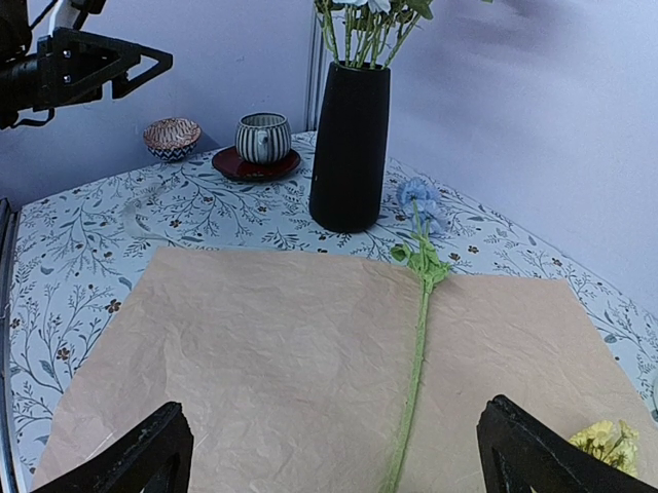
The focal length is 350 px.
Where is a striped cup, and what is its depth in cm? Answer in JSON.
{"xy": [263, 139], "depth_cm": 53.9}
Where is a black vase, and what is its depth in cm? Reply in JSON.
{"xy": [353, 133], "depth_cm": 38.5}
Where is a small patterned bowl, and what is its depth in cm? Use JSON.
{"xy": [172, 138], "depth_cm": 62.0}
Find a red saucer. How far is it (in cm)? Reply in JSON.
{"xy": [227, 161], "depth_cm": 59.5}
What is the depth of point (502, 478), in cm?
7.7
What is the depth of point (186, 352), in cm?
28.3
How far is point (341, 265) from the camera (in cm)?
39.0
